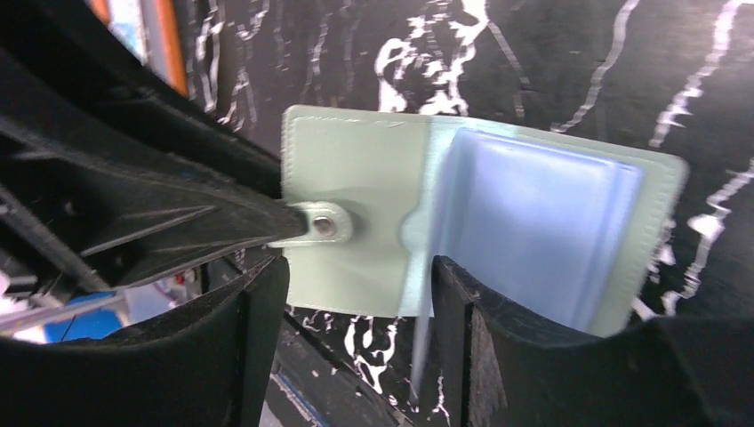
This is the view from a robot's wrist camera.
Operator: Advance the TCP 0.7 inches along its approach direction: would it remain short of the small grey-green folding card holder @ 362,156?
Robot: yes
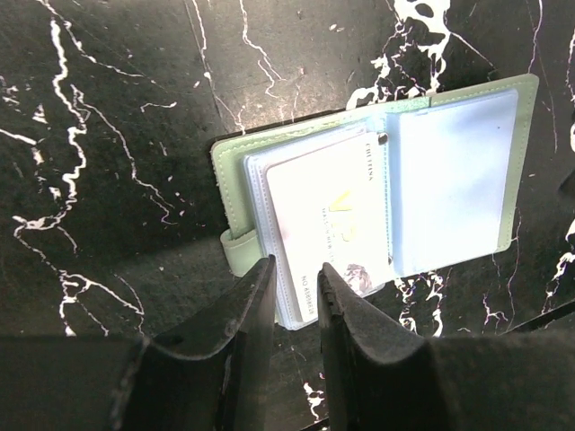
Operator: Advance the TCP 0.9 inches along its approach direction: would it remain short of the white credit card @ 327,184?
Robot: yes
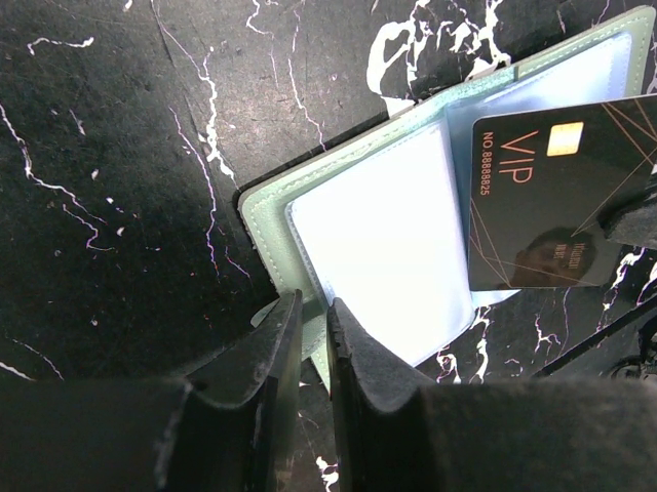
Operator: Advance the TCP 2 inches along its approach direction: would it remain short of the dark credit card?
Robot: no
